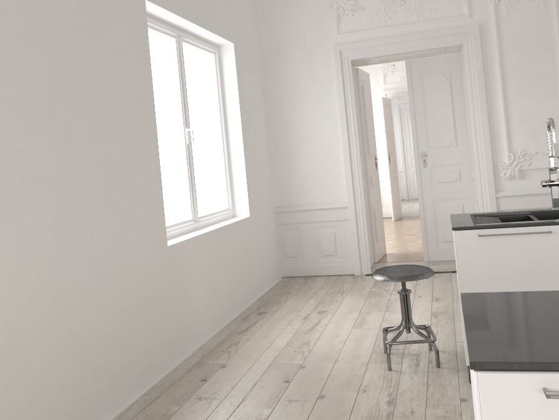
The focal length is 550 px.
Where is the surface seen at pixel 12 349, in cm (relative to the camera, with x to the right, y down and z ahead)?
(-120, 62, 258)

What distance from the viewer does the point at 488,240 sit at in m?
3.09

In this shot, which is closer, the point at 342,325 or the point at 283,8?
the point at 342,325

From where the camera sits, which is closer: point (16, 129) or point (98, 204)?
point (16, 129)

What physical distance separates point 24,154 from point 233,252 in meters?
2.71

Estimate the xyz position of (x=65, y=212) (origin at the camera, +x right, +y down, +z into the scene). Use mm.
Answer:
(-1129, 12, 2947)

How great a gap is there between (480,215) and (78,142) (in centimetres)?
250

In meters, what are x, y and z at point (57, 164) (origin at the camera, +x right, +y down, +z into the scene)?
(-1.16, -0.24, 2.90)

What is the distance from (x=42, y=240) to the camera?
2781 millimetres

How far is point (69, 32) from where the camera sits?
3.02 m

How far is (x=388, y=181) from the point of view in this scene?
10.6 meters

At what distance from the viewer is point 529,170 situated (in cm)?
566

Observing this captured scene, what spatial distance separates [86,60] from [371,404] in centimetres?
251

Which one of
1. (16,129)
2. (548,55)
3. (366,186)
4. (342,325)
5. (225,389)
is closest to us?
(16,129)

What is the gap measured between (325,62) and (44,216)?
4.12 metres

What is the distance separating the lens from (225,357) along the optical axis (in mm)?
4046

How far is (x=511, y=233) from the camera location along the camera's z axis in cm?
303

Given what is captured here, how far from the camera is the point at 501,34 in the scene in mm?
5592

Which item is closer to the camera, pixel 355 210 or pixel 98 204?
pixel 98 204

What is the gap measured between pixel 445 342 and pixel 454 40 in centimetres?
334

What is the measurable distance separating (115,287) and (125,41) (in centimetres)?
158

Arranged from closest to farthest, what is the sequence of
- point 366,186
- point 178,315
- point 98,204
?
point 98,204
point 178,315
point 366,186

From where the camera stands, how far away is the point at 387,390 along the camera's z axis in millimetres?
3238
